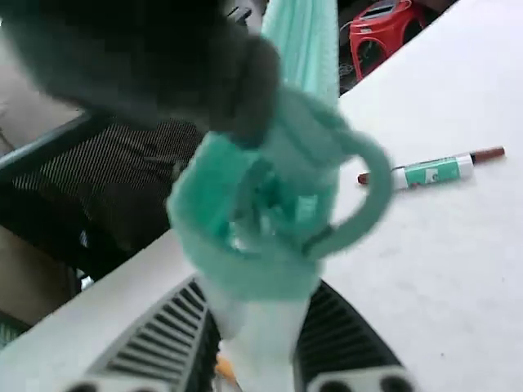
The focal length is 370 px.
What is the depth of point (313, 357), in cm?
9.1
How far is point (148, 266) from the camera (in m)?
0.48
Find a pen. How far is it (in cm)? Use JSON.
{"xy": [453, 167], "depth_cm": 32.4}
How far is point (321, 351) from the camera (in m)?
0.09
